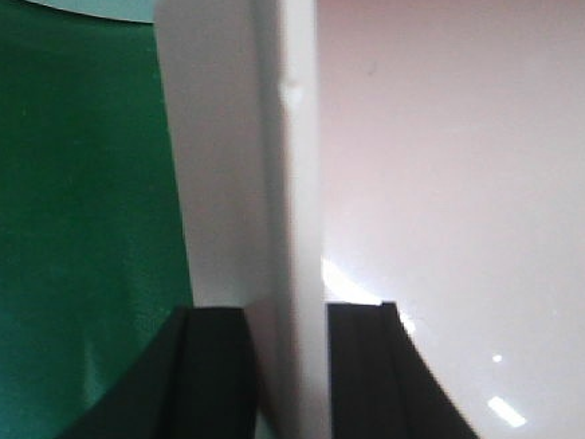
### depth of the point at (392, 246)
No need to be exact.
191 mm

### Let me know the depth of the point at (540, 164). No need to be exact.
211 mm

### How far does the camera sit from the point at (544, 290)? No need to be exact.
210 mm

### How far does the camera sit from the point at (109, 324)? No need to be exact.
321 mm

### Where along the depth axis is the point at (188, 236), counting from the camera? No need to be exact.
170 mm

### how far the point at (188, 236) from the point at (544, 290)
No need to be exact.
114 mm

